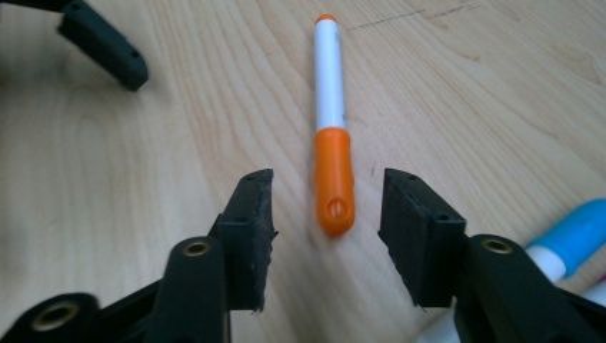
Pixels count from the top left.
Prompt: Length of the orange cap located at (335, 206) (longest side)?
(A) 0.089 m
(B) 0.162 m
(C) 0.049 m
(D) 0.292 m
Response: (C) 0.049 m

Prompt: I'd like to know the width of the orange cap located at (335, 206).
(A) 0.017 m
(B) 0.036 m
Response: (A) 0.017 m

